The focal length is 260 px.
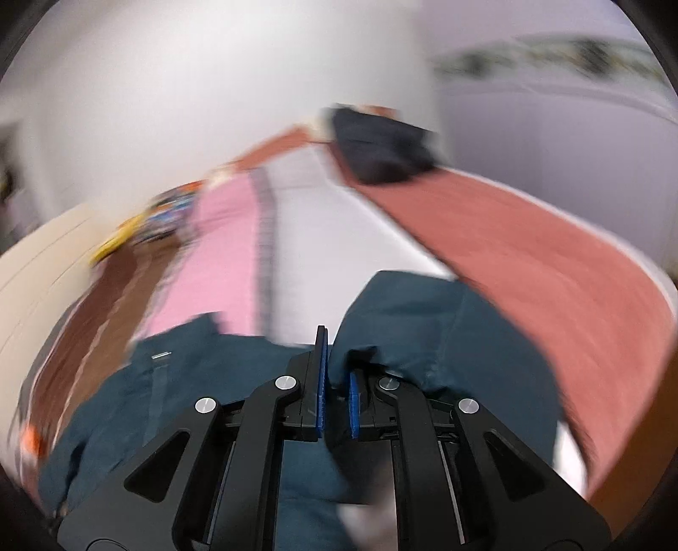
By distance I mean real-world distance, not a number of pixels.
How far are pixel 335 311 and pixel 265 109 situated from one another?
4.987ft

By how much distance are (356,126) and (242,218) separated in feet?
2.327

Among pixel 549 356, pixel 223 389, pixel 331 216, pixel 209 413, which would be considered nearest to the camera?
pixel 209 413

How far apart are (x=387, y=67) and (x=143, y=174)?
6.114 feet

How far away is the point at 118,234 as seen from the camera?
1169 mm

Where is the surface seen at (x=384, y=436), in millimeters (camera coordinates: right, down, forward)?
(15, 50, 66)

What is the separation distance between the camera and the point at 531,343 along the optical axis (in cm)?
22.8

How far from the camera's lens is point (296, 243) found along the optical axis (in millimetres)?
708

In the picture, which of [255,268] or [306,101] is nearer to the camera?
[255,268]

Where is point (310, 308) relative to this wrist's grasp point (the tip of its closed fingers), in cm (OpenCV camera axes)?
(-4.7, 3.0, 32.9)

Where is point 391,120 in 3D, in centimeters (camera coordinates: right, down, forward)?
(30.6, -83.0, 122.2)

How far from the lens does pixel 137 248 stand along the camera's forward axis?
116.3 cm

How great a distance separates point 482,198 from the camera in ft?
2.059

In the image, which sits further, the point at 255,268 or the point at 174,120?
the point at 174,120

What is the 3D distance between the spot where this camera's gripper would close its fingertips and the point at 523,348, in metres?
0.228

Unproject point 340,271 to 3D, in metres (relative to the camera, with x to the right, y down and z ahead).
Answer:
(0.008, -0.001, 0.532)

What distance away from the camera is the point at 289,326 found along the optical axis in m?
0.434

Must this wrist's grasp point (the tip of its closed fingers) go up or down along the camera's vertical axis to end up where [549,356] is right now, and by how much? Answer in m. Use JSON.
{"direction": "down", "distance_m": 0.074}

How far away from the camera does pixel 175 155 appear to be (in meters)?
1.332

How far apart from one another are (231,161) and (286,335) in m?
1.459

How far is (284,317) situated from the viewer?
1.504 feet

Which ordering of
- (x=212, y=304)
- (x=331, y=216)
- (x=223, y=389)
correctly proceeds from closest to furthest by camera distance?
(x=223, y=389) → (x=212, y=304) → (x=331, y=216)

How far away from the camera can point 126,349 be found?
1.671 feet

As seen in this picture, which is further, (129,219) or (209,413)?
(129,219)

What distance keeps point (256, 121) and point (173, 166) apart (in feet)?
2.035

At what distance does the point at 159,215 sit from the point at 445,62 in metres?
2.080

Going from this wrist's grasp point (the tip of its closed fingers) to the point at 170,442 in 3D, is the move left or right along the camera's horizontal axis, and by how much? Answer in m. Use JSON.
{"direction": "left", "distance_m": 0.047}
